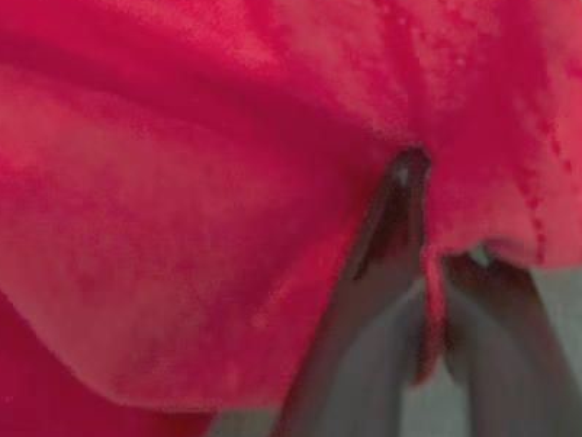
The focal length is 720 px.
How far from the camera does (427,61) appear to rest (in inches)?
3.41

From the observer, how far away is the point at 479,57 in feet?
0.280

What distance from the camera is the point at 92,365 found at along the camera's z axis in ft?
0.355

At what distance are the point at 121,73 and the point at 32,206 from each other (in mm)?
22

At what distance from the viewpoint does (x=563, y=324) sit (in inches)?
3.87

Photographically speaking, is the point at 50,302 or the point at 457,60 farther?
the point at 50,302

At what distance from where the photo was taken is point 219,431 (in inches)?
4.69

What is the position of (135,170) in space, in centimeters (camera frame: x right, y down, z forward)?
(-2.0, -0.7, 9.8)

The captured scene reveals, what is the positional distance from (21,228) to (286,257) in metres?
0.036

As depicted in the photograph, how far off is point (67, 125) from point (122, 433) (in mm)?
49

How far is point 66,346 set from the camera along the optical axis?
0.108m

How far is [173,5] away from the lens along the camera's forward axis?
9.0 centimetres

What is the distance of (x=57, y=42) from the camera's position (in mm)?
95

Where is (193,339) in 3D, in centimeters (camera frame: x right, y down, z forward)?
(-1.3, 1.6, 10.6)

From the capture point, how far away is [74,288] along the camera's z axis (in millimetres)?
105

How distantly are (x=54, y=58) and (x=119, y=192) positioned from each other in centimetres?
1.9

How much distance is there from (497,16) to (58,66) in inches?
2.25

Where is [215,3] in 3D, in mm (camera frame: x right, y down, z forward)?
(-10, -27, 89)

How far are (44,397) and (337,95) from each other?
6.4cm
